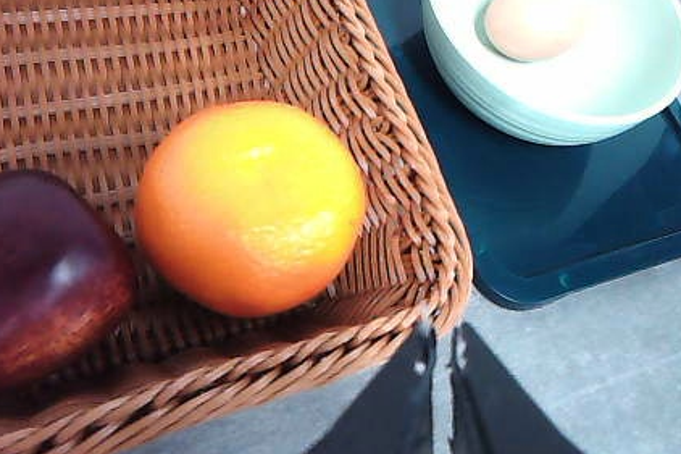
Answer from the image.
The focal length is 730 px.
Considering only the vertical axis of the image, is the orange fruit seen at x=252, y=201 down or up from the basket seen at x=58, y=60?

Down

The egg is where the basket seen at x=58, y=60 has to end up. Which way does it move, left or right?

Right

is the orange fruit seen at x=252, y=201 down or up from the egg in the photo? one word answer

Down

